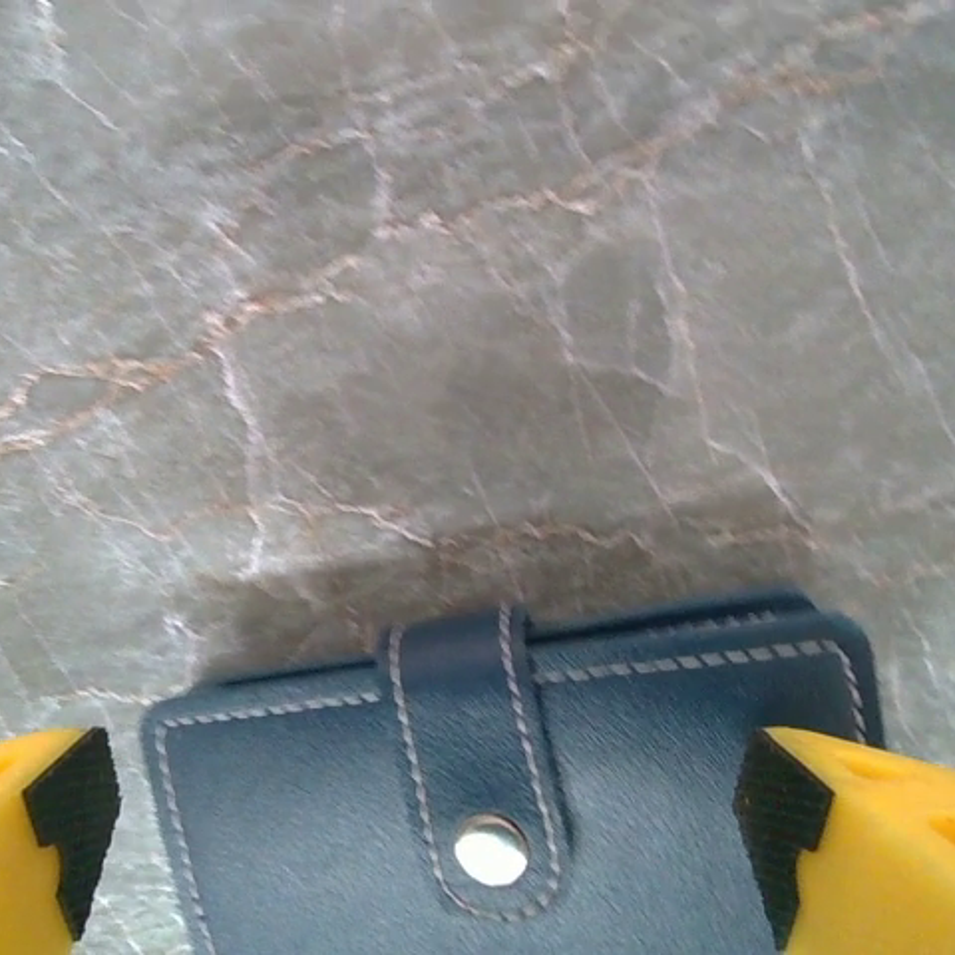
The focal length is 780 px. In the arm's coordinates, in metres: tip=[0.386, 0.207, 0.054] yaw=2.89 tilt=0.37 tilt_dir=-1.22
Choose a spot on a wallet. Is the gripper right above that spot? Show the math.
Wallet: at (375, 836)
Going straight down, the gripper lands at: (448, 707)
Offset right in the picture ≈ -0.011 m
Offset up in the picture ≈ -0.022 m
Picture right, in the arm's axes = (cos(yaw), sin(yaw)) = (cos(2.89), sin(2.89)) = (-0.969, 0.249)
Picture up, in the arm's axes = (-sin(yaw), cos(yaw)) = (-0.249, -0.969)
Move = offset right × picture right + offset up × picture up = -0.011 × (-0.969, 0.249) + (-0.022) × (-0.249, -0.969) = (0.016, 0.019) m
Goal = tip + move = (0.386, 0.207) + (0.016, 0.019) = (0.402, 0.226) m
Length of the move = √(0.016² + 0.019²) = 0.025 m
Lined up (within 0.02 m)? 0.025 ≥ 0.02, so no
